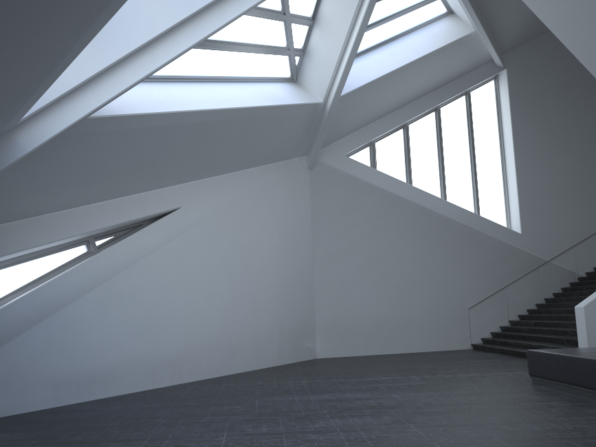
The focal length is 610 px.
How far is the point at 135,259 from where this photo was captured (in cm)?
1145

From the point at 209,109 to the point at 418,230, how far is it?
9453 mm

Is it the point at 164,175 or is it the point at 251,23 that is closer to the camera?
the point at 164,175

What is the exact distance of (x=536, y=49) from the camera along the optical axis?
72.5ft

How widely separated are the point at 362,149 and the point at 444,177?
10.1ft

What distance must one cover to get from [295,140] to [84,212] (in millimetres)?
7388

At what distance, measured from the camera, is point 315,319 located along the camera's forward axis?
17.8 m

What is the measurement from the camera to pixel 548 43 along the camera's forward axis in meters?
22.3

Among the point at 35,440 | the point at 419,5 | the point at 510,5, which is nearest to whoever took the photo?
the point at 35,440

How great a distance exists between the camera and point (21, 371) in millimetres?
9075

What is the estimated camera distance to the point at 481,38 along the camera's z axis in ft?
64.5

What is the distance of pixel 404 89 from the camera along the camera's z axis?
1901cm

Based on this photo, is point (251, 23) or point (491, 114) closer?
point (251, 23)

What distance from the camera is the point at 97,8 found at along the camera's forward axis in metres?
4.58

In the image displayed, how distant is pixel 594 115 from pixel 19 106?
69.9 feet

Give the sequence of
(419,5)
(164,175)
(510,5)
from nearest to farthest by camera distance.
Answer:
(164,175), (419,5), (510,5)

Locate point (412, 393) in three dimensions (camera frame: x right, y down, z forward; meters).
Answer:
(1.83, 2.71, 9.75)

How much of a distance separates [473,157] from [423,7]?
5554 mm

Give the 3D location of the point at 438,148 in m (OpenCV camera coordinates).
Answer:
(4.76, -2.56, 20.73)

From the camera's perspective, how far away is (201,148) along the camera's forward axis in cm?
1294

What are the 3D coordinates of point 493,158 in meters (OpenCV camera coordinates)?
(6.90, -2.29, 21.51)

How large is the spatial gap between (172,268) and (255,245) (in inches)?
128

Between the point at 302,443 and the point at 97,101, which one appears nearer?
the point at 302,443
